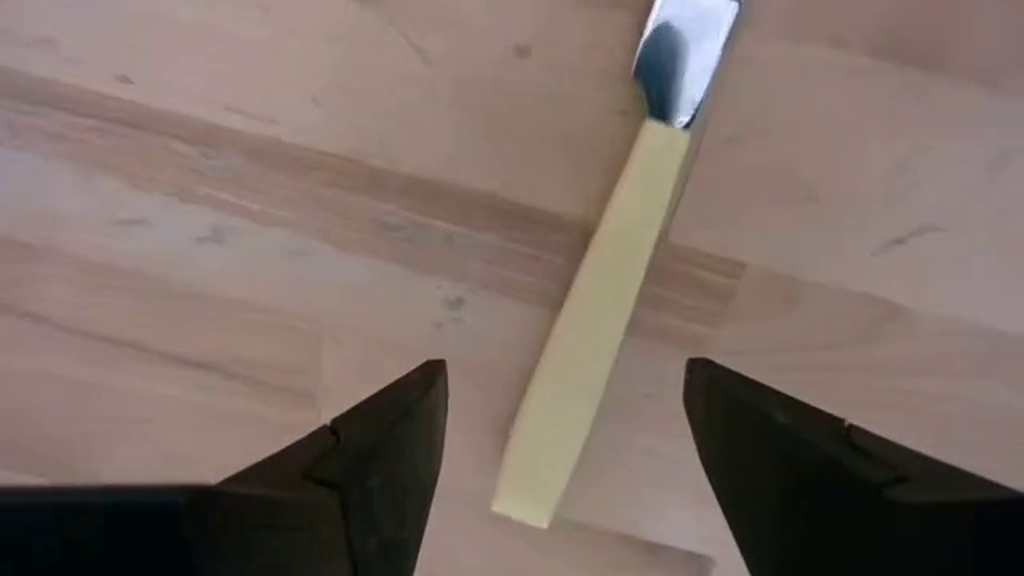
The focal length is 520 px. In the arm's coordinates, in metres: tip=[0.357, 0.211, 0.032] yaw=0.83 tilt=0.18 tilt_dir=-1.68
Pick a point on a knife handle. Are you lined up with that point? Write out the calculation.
Knife handle: at (560, 405)
Spot straight below the gripper: (572, 309)
Offset right in the image: about -0.001 m
Offset up in the image: about -0.030 m
Image right, in the arm's axes = (cos(yaw), sin(yaw)) = (cos(0.83), sin(0.83)) = (0.675, 0.738)
Image up, in the arm's axes = (-sin(yaw), cos(yaw)) = (-0.738, 0.675)
Move = offset right * image right + offset up * image up = -0.001 * (0.675, 0.738) + (-0.030) * (-0.738, 0.675) = (0.021, -0.021) m
New position = tip + move = (0.357, 0.211) + (0.021, -0.021) = (0.378, 0.190) m
Distance to move = sqrt(0.021^2 + (-0.021)^2) = 0.030 m
Lined up (within 0.02 m)? 0.030 >= 0.02, so no
